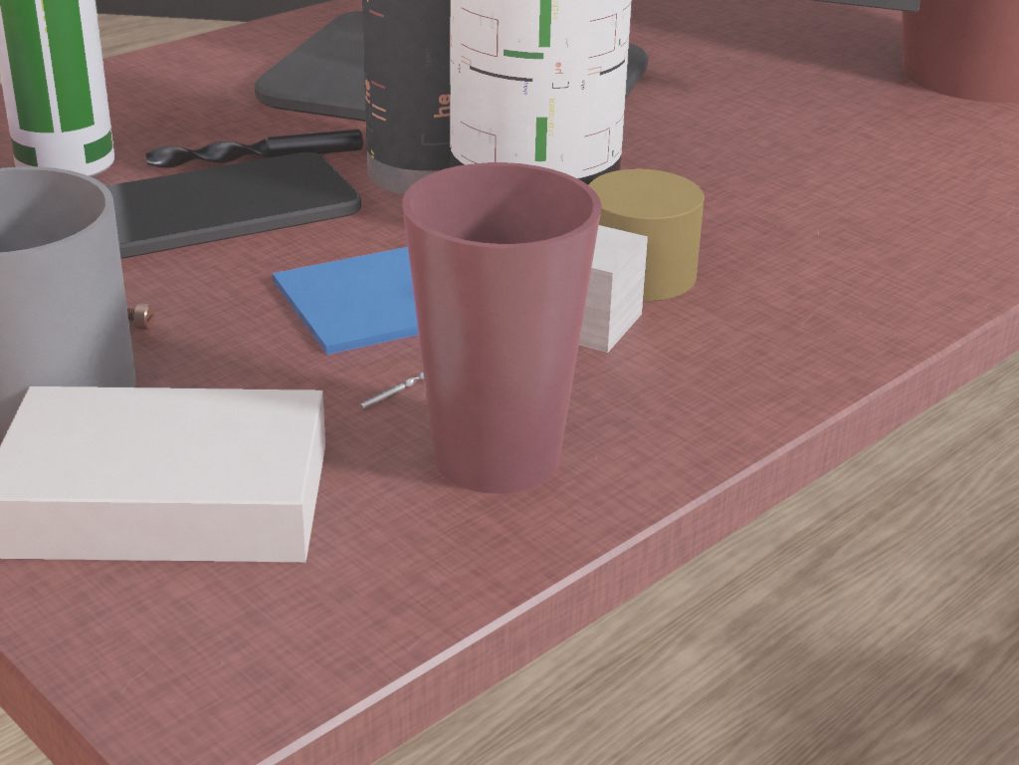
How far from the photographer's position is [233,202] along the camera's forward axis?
789 mm

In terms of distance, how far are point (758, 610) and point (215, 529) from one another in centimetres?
142.4

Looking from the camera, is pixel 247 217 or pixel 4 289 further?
pixel 247 217

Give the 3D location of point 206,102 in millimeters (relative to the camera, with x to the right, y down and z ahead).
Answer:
(-185, -171, 929)

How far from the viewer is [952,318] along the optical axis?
2.356ft

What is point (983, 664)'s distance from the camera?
5.938ft

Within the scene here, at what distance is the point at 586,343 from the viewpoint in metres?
0.69

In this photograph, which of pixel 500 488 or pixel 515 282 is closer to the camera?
pixel 515 282

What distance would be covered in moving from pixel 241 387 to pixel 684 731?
3.823ft

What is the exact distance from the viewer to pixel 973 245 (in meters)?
0.78

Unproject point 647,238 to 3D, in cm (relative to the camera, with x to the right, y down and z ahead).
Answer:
(6.3, -6.6, 69.4)

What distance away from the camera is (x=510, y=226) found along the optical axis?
59.2 centimetres

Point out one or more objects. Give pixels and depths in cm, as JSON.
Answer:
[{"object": "phone", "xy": [229, 202], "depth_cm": 78.9}]

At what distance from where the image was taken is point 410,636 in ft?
1.71

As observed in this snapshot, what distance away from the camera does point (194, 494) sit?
0.54 meters

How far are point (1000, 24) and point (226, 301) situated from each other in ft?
1.67

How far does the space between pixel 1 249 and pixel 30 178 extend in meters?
0.04

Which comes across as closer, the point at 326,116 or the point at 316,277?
the point at 316,277
